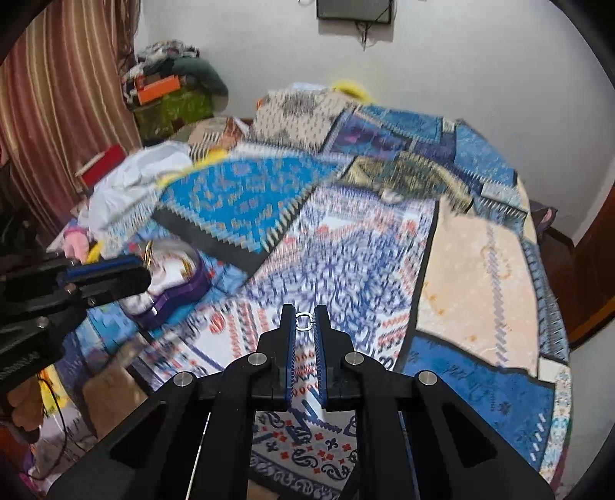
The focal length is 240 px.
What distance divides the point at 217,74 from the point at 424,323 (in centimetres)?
174.4

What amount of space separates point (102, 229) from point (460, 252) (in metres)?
0.850

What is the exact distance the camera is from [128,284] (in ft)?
0.351

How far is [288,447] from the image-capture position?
0.327 feet

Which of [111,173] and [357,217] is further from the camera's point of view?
[111,173]

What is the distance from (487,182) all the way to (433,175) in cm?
20.5

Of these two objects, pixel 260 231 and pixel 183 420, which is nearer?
pixel 183 420

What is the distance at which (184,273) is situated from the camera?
0.218 m

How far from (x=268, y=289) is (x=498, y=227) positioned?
34.4 centimetres

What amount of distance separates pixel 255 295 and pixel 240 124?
95.2cm

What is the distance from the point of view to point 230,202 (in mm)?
317

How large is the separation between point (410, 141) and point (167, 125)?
1454 millimetres

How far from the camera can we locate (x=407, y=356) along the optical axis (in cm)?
14.3

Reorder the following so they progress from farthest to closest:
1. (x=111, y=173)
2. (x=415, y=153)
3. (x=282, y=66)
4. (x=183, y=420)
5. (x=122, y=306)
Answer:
(x=282, y=66)
(x=111, y=173)
(x=415, y=153)
(x=122, y=306)
(x=183, y=420)

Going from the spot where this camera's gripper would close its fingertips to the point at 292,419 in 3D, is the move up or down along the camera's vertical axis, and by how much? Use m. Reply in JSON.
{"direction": "down", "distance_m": 0.061}

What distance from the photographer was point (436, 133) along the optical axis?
55.7 centimetres

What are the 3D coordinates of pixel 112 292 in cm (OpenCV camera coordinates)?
(-9.9, 2.0, 9.5)

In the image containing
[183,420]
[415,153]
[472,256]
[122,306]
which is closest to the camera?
[183,420]

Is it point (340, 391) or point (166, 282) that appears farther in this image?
point (166, 282)

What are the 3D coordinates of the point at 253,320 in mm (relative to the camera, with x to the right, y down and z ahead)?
(-34, 49, 168)

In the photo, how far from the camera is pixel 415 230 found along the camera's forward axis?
0.715ft

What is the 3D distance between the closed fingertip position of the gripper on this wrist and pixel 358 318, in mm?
56

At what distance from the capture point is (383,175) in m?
0.379

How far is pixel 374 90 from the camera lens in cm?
108.4

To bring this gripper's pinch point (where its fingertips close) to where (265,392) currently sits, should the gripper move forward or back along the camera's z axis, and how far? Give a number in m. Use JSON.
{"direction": "back", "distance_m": 0.063}

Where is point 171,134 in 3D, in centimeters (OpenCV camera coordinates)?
(-85.1, -79.8, 126.5)

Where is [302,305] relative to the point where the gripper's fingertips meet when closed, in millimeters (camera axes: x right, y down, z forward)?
(1, 1, 43)
